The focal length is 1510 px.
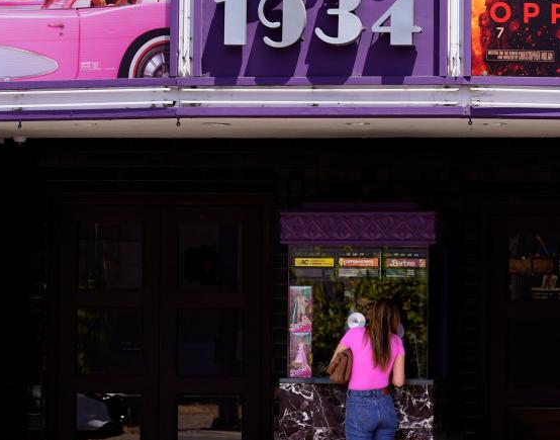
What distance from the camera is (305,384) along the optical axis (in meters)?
11.2

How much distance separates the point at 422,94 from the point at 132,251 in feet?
10.6

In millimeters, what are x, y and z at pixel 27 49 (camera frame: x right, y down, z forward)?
(-1791, -1215, 10763)

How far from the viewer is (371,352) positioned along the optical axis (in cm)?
1080

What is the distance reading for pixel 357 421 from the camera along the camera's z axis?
1076 centimetres

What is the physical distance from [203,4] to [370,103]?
1349mm

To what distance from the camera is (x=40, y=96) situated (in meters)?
10.7

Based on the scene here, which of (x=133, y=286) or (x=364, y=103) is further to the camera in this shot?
(x=133, y=286)

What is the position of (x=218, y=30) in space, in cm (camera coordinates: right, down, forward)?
(-42, -130, 1040)

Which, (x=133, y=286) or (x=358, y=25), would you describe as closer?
(x=358, y=25)

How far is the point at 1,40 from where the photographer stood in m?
10.8

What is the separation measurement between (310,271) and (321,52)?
1.85m

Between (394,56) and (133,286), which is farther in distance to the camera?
(133,286)

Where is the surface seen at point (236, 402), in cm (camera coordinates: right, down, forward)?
(-35, 146, 1215)

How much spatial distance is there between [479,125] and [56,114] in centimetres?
300

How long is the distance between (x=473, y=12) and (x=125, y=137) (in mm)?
3196

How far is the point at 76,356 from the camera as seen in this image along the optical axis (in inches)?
489

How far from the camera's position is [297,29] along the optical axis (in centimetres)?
1028

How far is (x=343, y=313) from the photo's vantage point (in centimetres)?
1130

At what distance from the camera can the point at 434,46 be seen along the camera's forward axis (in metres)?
10.2

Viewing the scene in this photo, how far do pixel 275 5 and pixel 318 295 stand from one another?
7.51 feet
